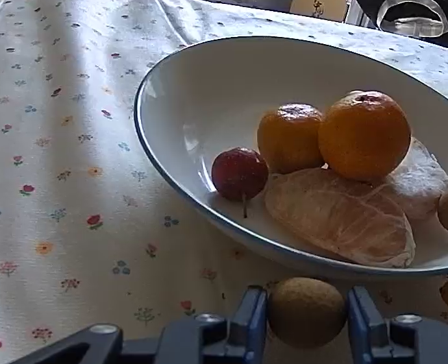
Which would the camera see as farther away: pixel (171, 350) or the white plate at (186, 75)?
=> the white plate at (186, 75)
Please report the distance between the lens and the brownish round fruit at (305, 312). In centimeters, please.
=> around 13.0 cm
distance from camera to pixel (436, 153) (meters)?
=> around 0.272 m
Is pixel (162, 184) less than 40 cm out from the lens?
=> yes
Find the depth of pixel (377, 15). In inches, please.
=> around 44.4 in
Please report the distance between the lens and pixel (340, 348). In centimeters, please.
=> around 18.0 cm
